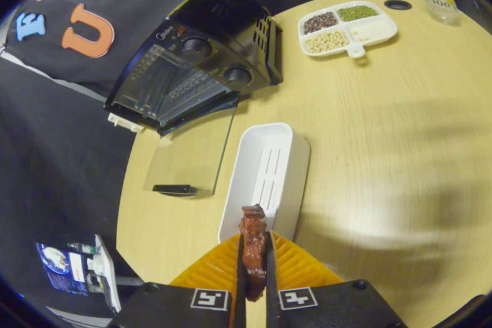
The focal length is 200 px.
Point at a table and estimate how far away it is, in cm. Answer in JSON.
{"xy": [413, 146], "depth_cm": 15.4}
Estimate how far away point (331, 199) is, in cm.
19.3
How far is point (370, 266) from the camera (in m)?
0.136
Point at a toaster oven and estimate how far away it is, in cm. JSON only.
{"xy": [200, 61], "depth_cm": 22.8}
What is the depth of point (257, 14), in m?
0.292
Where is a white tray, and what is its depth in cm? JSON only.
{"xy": [266, 177], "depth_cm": 24.2}
